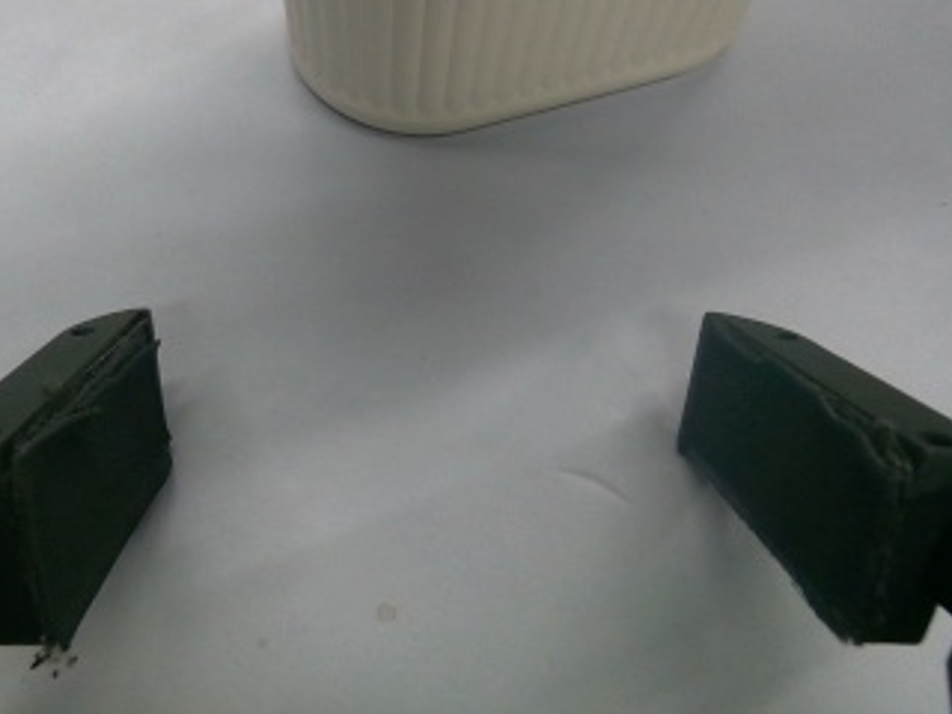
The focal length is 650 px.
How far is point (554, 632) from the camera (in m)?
0.09
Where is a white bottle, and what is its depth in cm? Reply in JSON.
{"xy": [423, 66], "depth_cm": 11.4}
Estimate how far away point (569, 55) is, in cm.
11.9
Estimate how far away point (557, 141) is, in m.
0.13
